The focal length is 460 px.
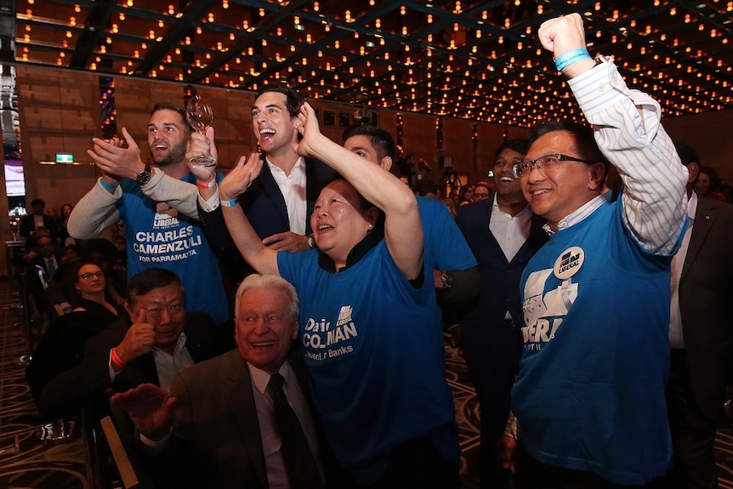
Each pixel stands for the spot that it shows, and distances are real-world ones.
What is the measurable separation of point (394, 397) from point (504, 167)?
4.62 ft

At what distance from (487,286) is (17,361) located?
5.27m

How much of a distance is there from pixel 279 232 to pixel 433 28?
7502 mm

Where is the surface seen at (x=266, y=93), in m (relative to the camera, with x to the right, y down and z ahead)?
(-0.44, -0.66, 2.01)

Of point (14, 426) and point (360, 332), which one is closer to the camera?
point (360, 332)

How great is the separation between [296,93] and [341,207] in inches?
33.3

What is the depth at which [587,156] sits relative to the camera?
4.40 feet

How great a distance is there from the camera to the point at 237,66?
11.0 metres

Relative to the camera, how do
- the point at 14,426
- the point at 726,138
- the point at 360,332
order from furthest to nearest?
the point at 726,138
the point at 14,426
the point at 360,332

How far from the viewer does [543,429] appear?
4.28ft

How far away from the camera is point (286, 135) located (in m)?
2.06

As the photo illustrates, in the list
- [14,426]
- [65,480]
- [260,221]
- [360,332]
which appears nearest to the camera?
[360,332]

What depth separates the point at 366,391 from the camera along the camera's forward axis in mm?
1394

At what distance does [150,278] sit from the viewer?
6.68ft

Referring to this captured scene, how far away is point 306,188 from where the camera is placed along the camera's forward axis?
2.09 metres

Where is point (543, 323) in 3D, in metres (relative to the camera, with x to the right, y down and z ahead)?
(0.51, 0.23, 1.33)

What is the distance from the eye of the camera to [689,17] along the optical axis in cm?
817

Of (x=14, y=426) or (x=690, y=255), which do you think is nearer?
(x=690, y=255)

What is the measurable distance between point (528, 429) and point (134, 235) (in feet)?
6.46

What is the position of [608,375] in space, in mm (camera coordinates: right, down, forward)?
(619, 335, 1178)

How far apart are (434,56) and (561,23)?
968 centimetres

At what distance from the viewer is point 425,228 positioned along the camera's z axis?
6.06ft

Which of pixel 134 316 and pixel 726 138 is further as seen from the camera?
pixel 726 138
